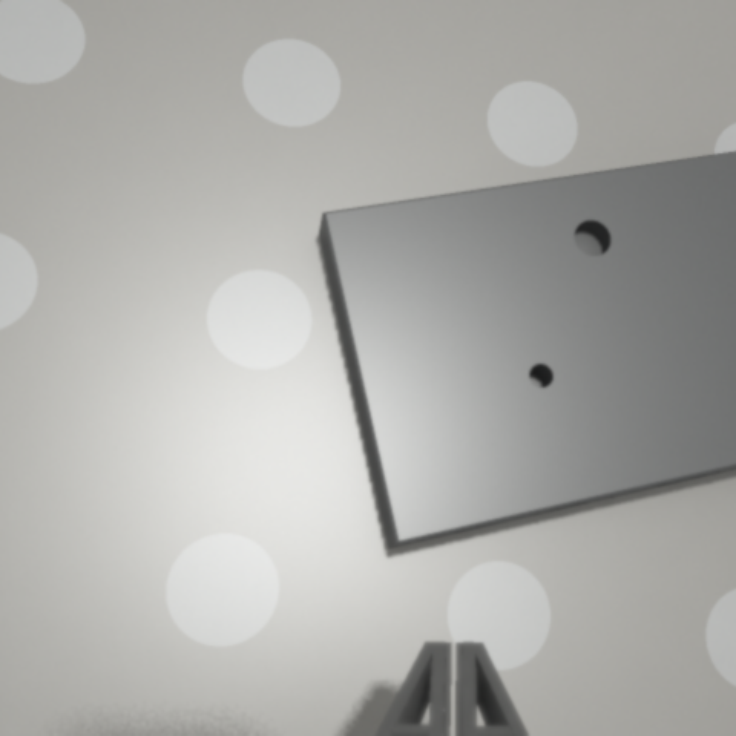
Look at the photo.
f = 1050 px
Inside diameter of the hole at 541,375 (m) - 0.004 metres
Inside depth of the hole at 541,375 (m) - 0.007 metres
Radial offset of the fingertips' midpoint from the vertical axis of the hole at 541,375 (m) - 0.052 metres
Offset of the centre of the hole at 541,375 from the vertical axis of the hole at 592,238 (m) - 0.028 metres
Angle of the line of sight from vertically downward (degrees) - 16°
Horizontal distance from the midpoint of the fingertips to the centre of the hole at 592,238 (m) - 0.081 metres
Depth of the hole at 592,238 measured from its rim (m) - 0.005 metres
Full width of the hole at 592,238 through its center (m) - 0.007 metres
